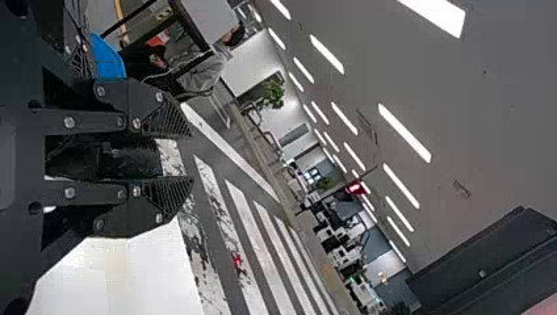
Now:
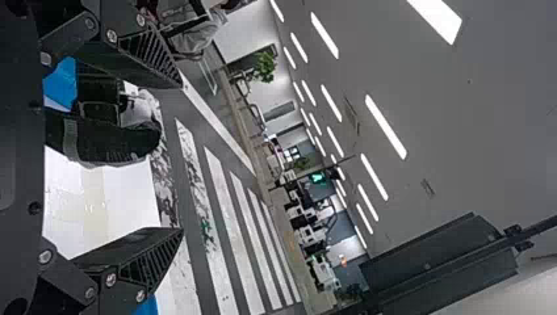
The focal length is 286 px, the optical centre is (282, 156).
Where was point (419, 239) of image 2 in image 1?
[467, 244]
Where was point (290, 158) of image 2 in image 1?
[312, 179]
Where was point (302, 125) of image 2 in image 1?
[318, 145]
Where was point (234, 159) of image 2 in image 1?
[256, 188]
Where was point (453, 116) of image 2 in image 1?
[475, 109]
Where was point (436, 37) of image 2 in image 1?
[441, 33]
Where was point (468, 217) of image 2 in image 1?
[517, 212]
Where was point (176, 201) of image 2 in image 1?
[205, 238]
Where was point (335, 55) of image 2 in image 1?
[341, 71]
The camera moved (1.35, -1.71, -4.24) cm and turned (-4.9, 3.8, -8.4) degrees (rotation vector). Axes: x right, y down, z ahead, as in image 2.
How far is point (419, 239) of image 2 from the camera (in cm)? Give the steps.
Same point in image 1: (467, 244)
Lens distortion: small
With the camera's turn undone = (467, 244) rotated by (4.9, -3.8, 8.4) degrees = (425, 238)
Disparity in x = 425 - 419 = 6 px, too small to triangulate
Estimated depth ≈ 156.0 cm
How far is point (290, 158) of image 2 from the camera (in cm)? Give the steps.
Same point in image 1: (312, 179)
Lens distortion: small
With the camera's turn undone = (312, 179) rotated by (4.9, -3.8, 8.4) degrees = (291, 157)
Disparity in x = 291 - 290 = 1 px, too small to triangulate
Estimated depth ≈ 798.0 cm
